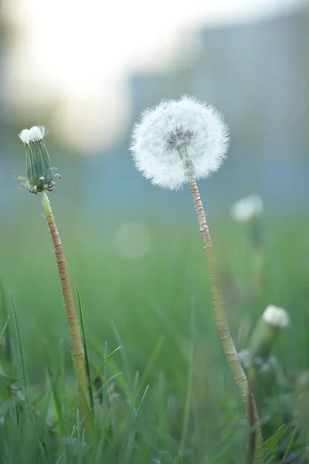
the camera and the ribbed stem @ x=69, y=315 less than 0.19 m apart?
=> nope
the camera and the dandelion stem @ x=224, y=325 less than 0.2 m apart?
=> nope
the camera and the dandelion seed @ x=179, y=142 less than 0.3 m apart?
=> nope
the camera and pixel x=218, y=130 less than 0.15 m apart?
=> nope
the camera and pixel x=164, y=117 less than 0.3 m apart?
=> nope
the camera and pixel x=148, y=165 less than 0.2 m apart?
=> nope
